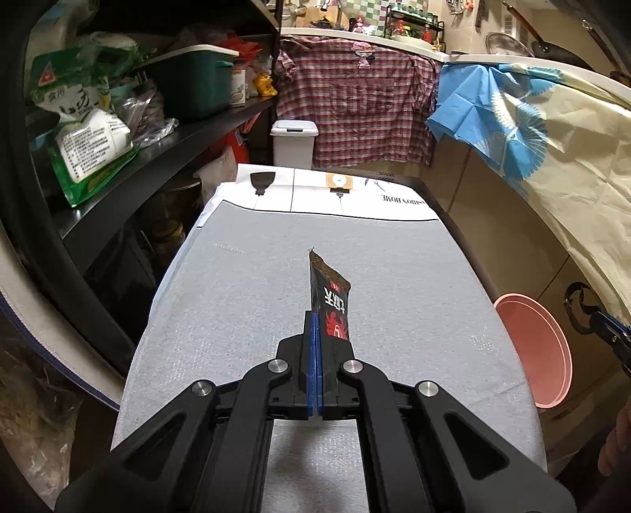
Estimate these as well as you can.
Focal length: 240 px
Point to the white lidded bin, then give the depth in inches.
(294, 144), 36 inches
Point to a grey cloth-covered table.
(237, 308)
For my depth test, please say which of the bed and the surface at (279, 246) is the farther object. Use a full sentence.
I can't answer that: there isn't a bed in the photo.
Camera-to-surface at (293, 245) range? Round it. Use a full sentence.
The distance between the lens and the surface at (293, 245) is 14 inches.
